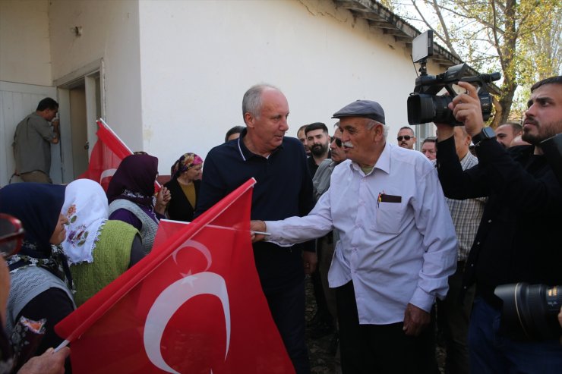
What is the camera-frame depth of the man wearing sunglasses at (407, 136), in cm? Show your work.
Opposite edges: (406, 126), (406, 148)
Actual span parallel to the image plane ≈ 30.5 cm
Apparent span = 148 - 126 = 22 px
Focal length ≈ 400 px
Distance from the camera = focal length × actual span / apparent span = 400 × 30.5 / 22 = 554.5 cm
